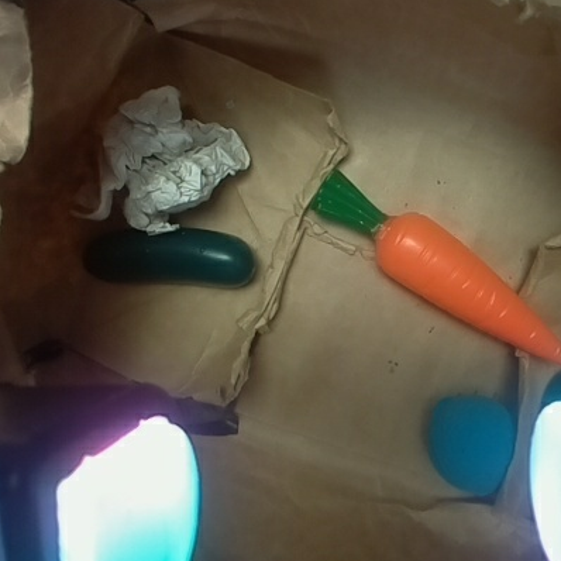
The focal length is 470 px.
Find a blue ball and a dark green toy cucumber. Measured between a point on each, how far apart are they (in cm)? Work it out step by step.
Blue ball: at (472, 444), depth ≈ 18.2 cm
Dark green toy cucumber: at (171, 260), depth ≈ 18.4 cm
Difference in the image plane ≈ 14.0 cm
Depth difference = 18.4 − 18.2 = 0.2 cm
Straight-line distance = √(difference in the image plane² + depth difference²) = √(14.0² + 0.2²) = 14.0 cm
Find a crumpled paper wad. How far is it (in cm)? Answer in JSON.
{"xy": [171, 165], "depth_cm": 18.0}
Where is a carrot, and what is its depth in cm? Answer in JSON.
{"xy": [453, 278], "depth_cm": 18.2}
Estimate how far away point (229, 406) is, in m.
0.202
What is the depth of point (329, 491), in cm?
20.4
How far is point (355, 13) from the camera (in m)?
0.168
